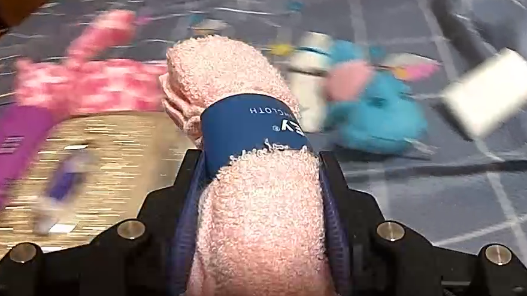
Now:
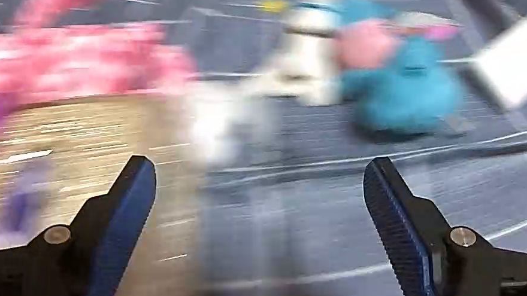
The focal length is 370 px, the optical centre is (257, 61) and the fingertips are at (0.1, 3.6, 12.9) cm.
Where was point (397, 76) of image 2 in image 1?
[365, 106]
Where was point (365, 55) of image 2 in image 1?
[344, 89]
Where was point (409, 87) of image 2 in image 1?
[373, 114]
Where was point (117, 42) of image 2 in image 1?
[148, 74]
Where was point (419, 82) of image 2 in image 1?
[382, 111]
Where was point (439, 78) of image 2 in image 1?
[401, 108]
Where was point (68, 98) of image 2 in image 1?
[103, 112]
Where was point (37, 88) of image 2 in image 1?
[79, 106]
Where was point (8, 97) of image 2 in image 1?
[55, 112]
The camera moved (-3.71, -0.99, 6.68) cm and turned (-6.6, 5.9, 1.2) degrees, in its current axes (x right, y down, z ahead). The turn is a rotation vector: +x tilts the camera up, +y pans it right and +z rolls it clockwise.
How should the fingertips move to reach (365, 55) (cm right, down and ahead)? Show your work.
Match in image 1: (344, 89)
Lens distortion: small
Without the rotation = (344, 89) rotated by (6.6, -5.9, -1.2) degrees = (305, 45)
Shift in x = 305 − 365 = -60 px
Pixels from centre = 305 − 257 = 48 px
Depth = (focal length × move right − pixels from centre × move ahead) ÷ shift = (370 × (-3.71) − 48 × 6.68) ÷ (-60) = (-1372.7 − 320.64) ÷ (-60) = -1693.34 ÷ (-60) = 28.2 cm
Right of the camera ≈ 8.5 cm
Down from the camera ≈ -0.5 cm
From the fingertips = (right, down, depth) − fingertips = (8.5, -0.5, 28.2) − (0.1, 3.6, 12.9) = (8.4, -4.1, 15.3) cm
Between the fingers? no
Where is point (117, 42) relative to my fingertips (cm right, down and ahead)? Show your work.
Match in image 1: (148, 74)
Lens distortion: too large to triangulate
Estimated depth ≈ 26.2 cm
Right of the camera ≈ -10.5 cm
Down from the camera ≈ -1.5 cm
From the fingertips = (right, down, depth) − fingertips = (-10.5, -1.5, 26.2) − (0.1, 3.6, 12.9) = (-10.6, -5.1, 13.3) cm
Between the fingers? no
